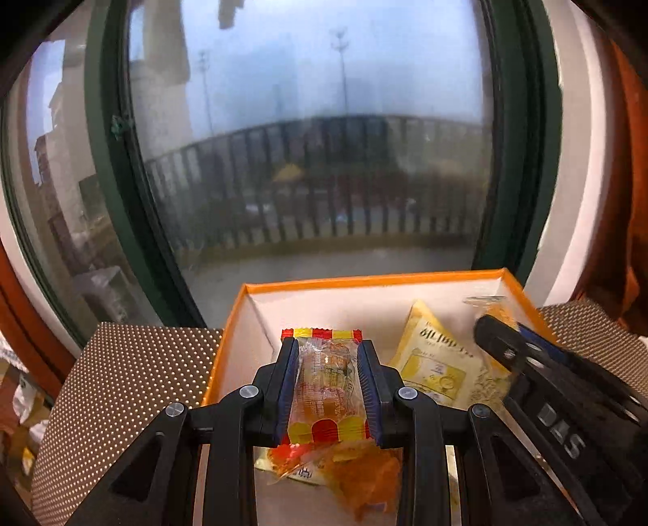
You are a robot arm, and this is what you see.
The surface at 241,105 lies at roughly 12.8 inches from the camera.
The depth of the surface at 337,73 is 11.6 inches.
The surface at 172,186 is at a depth of 16.0 inches.
The distance from the camera to the surface at 441,395 is 6.1 inches.
Measured in 3D, the distance from the surface at 441,395 to the surface at 241,105 is 18.9 inches.
The estimated depth of the surface at 355,178 from the camera is 16.2 inches.
The distance between the lens and the surface at 407,253 is 19.8 inches.
The photo places the surface at 250,295 at a depth of 10.0 inches.
